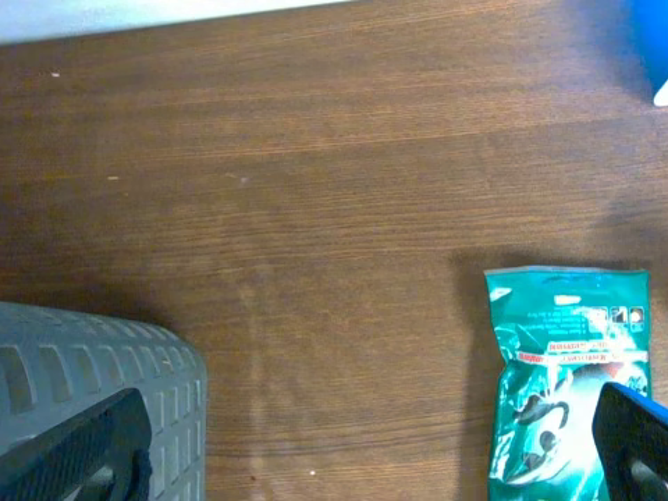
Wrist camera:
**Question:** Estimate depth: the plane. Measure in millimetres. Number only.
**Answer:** Not visible

**Question:** The grey basket near (x=54, y=405) from the spot at pixel (x=210, y=401), distance (millimetres)? Number only.
**Answer:** 216

